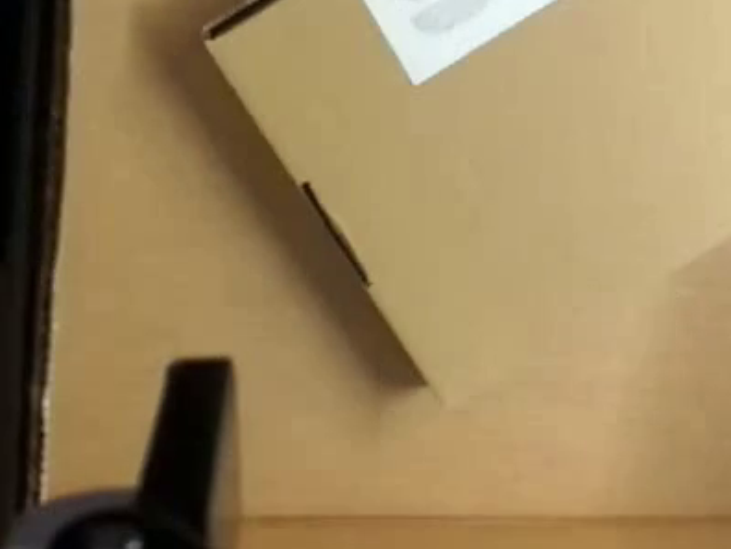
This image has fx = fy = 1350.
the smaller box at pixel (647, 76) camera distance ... 0.469 m
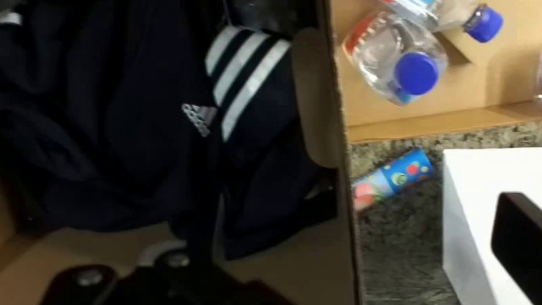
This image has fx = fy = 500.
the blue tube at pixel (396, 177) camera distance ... 0.564 m
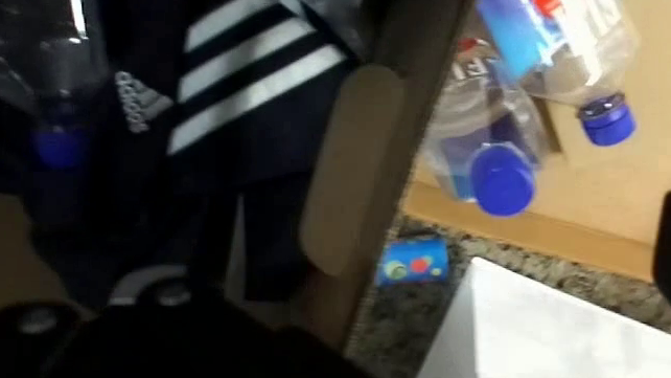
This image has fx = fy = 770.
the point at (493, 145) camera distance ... 0.390 m
